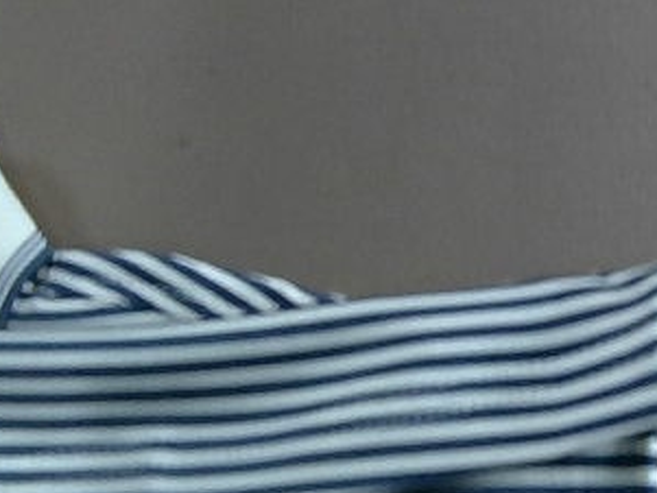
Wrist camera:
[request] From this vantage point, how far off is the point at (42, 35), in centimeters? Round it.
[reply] 29 centimeters
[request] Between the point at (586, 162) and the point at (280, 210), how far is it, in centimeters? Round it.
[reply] 8 centimeters
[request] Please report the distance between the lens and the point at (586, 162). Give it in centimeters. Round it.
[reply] 24 centimeters
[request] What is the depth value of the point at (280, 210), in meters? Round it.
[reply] 0.25 meters
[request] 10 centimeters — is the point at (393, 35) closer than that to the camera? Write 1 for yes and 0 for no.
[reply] 0
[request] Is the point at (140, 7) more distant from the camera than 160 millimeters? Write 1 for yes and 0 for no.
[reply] 1
